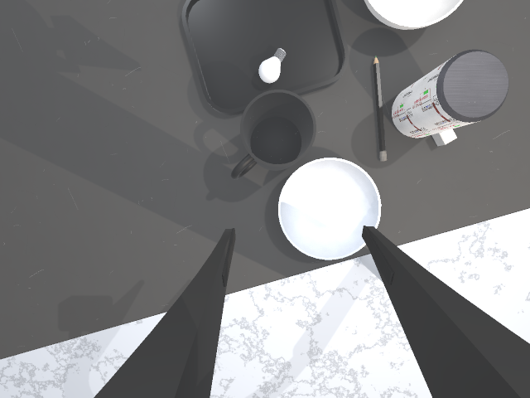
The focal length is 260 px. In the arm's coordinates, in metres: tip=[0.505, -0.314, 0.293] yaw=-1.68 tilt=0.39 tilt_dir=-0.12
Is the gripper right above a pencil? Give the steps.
Pencil: at (379, 110)
Spot straight below the gripper: (280, 198)
Error right in the image ≈ 0.145 m
Error up in the image ≈ 0.119 m
Image right, in the arm's axes = (cos(yaw), sin(yaw)) = (cos(-1.68), sin(-1.68)) = (-0.109, -0.994)
Image up, in the arm's axes = (-sin(yaw), cos(yaw)) = (0.994, -0.109)
Move = error right · image right + error up · image up = 0.145 · (-0.109, -0.994) + 0.119 · (0.994, -0.109) = (0.102, -0.157) m
Target = tip + move = (0.505, -0.314) + (0.102, -0.157) = (0.607, -0.471) m
Length of the move = √(0.102² + (-0.157)²) = 0.187 m
Lined up (within 0.02 m)? 0.187 ≥ 0.02, so no
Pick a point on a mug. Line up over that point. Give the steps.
Mug: at (275, 131)
Spot straight below the gripper: (280, 198)
Error right in the image ≈ -0.004 m
Error up in the image ≈ 0.096 m
Image right, in the arm's axes = (cos(yaw), sin(yaw)) = (cos(-1.68), sin(-1.68)) = (-0.109, -0.994)
Image up, in the arm's axes = (-sin(yaw), cos(yaw)) = (0.994, -0.109)
Move = error right · image right + error up · image up = -0.004 · (-0.109, -0.994) + 0.096 · (0.994, -0.109) = (0.096, -0.006) m
Target = tip + move = (0.505, -0.314) + (0.096, -0.006) = (0.601, -0.320) m
Length of the move = √(0.096² + (-0.006)²) = 0.096 m
Lined up to begin with (within 0.02 m)? 0.096 ≥ 0.02, so no
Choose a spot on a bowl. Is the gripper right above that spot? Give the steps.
Bowl: at (329, 208)
Spot straight below the gripper: (280, 198)
Error right in the image ≈ 0.074 m
Error up in the image ≈ -0.019 m
Image right, in the arm's axes = (cos(yaw), sin(yaw)) = (cos(-1.68), sin(-1.68)) = (-0.109, -0.994)
Image up, in the arm's axes = (-sin(yaw), cos(yaw)) = (0.994, -0.109)
Move = error right · image right + error up · image up = 0.074 · (-0.109, -0.994) + (-0.019) · (0.994, -0.109) = (-0.027, -0.071) m
Target = tip + move = (0.505, -0.314) + (-0.027, -0.071) = (0.478, -0.385) m
Length of the move = √((-0.027)² + (-0.071)²) = 0.076 m
Lined up (within 0.02 m)? 0.076 ≥ 0.02, so no
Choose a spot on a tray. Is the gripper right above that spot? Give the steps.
Tray: at (255, 38)
Spot straight below the gripper: (280, 198)
Error right in the image ≈ -0.030 m
Error up in the image ≈ 0.227 m
Image right, in the arm's axes = (cos(yaw), sin(yaw)) = (cos(-1.68), sin(-1.68)) = (-0.109, -0.994)
Image up, in the arm's axes = (-sin(yaw), cos(yaw)) = (0.994, -0.109)
Move = error right · image right + error up · image up = -0.030 · (-0.109, -0.994) + 0.227 · (0.994, -0.109) = (0.229, 0.005) m
Target = tip + move = (0.505, -0.314) + (0.229, 0.005) = (0.734, -0.309) m
Length of the move = √(0.229² + 0.005²) = 0.229 m
Lined up (within 0.02 m)? 0.229 ≥ 0.02, so no
